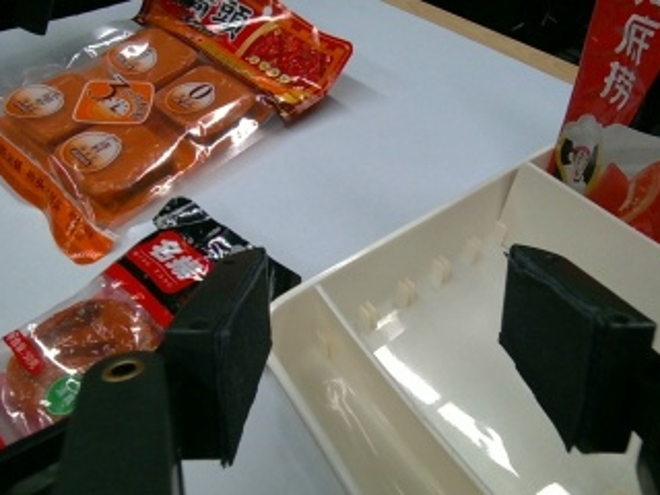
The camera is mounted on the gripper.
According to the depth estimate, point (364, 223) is 11.2 inches from the camera.
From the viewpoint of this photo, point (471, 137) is 13.5 inches away.
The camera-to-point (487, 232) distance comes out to 10.0 inches.
